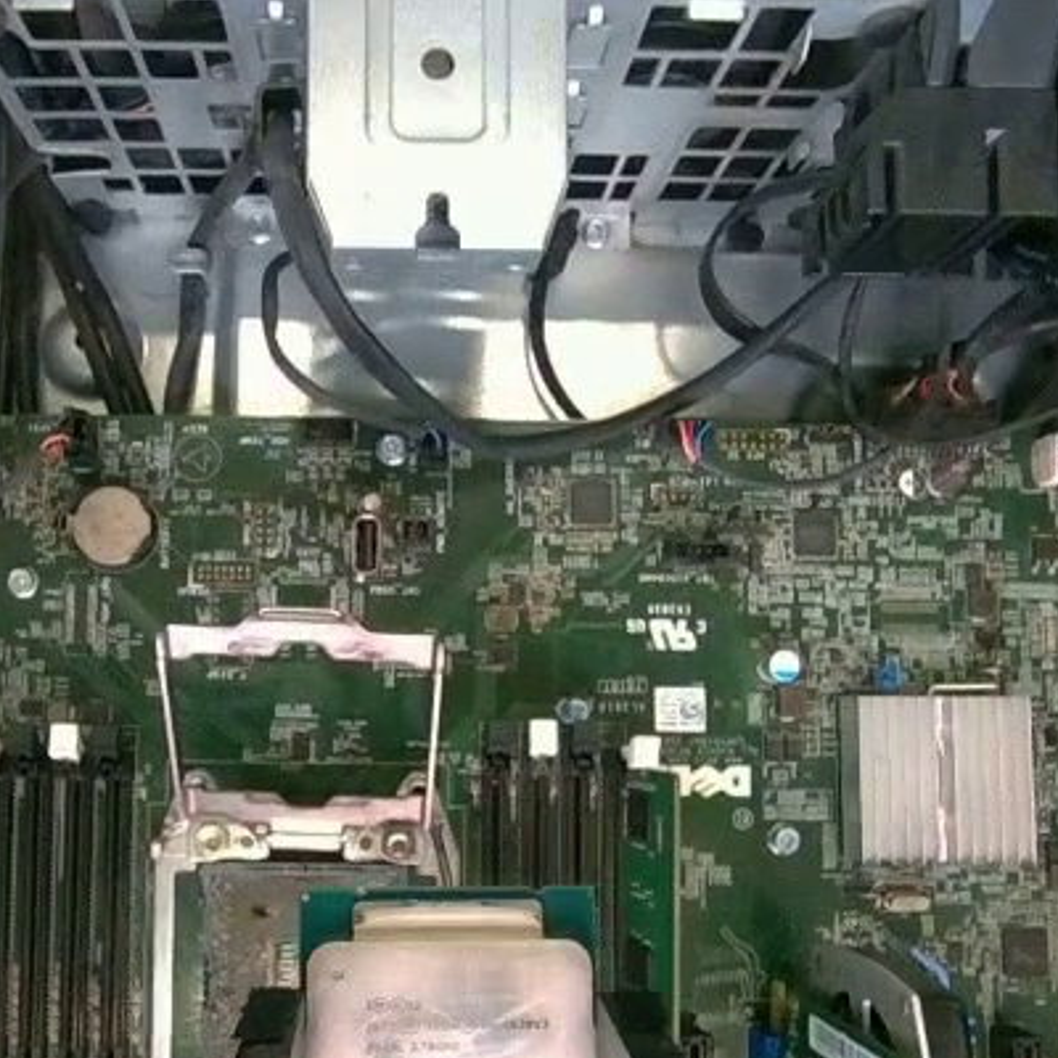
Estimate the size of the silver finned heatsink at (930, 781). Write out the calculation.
Real span ≈ 4.6 cm
Edges: (845, 781), (1035, 781)
Span in pixels = 1035 - 845 = 190 px
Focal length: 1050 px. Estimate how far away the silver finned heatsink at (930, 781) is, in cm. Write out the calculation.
Distance from the camera = focal length * real span / span in pixels = 1050 * 4.6 / 190 = 25.4 cm
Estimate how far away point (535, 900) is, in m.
0.169
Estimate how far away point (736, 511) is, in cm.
27.1
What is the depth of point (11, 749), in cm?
25.0
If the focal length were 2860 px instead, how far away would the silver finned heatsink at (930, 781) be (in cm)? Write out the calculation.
Distance from the camera = focal length * real span / span in pixels = 2860 * 4.6 / 190 = 69.2 cm
